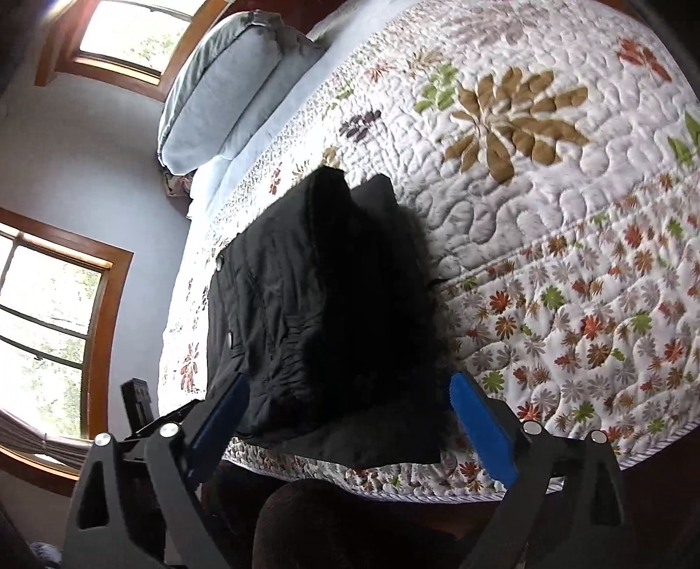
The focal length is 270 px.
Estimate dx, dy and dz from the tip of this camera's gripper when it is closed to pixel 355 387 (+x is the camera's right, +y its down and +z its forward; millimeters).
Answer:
(3, 19, 33)

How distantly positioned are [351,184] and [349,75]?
12.87 inches

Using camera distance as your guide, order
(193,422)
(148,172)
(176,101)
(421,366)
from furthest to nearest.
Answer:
(148,172) → (176,101) → (421,366) → (193,422)

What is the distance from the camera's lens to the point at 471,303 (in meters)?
0.16

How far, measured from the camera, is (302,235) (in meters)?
0.16

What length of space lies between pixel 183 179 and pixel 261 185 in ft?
5.47

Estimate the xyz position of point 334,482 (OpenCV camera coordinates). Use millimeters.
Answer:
(-15, 184, 225)

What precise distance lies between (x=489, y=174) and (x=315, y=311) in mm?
156

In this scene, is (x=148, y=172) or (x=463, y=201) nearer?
(x=463, y=201)

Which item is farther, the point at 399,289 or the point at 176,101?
the point at 176,101

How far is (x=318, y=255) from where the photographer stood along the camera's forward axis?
0.16 metres

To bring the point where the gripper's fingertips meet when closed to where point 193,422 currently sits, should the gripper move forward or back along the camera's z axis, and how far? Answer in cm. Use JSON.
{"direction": "back", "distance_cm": 5.6}

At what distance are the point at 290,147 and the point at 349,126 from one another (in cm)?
23.4

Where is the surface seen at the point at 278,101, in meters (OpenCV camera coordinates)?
(-0.252, -0.697, 0.744)

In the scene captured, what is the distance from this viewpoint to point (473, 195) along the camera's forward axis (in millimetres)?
171

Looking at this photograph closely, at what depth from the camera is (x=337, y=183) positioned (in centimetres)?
17.2

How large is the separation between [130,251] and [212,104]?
1332 mm

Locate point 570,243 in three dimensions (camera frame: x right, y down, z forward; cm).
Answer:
(13.0, -3.3, 11.6)

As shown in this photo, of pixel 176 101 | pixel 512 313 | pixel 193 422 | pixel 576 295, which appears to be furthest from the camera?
pixel 176 101

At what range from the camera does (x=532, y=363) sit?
0.12 m

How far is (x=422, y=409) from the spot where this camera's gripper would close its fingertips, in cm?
6.3

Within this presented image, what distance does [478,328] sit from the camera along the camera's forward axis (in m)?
0.15

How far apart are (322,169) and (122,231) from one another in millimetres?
2065

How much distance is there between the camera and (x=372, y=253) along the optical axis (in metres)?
0.18

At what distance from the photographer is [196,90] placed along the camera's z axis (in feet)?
2.12

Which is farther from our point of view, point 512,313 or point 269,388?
point 269,388

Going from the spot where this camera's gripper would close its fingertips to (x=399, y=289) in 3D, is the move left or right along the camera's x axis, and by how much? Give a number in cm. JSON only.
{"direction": "right", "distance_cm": 3.3}
